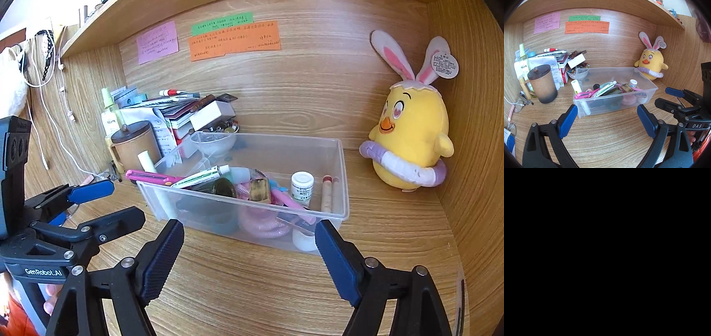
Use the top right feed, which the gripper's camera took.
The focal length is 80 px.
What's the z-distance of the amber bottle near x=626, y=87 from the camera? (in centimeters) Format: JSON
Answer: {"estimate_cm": 24.6}
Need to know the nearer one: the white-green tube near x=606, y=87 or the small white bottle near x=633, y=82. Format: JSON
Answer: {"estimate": "white-green tube"}
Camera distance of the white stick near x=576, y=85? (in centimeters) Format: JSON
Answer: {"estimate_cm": 15.2}
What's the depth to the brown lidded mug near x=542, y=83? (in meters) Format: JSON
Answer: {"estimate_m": 0.177}
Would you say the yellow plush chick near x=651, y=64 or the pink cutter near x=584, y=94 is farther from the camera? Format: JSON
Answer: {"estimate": "yellow plush chick"}
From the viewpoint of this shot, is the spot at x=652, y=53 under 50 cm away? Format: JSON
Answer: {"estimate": true}
